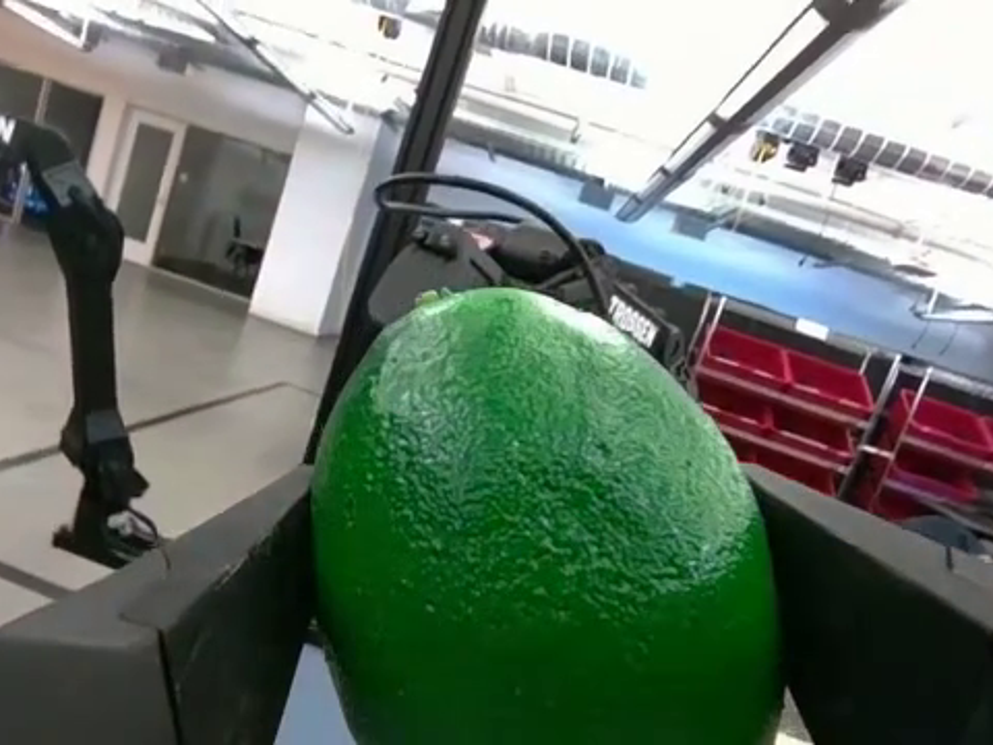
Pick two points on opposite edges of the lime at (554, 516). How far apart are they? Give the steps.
Real size ≈ 5.8 cm
Edge pixels: (311, 516), (760, 516)
Size in the image = 760 − 311 = 449 px
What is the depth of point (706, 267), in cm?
484.4
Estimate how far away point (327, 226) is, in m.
5.508
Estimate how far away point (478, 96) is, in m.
4.706
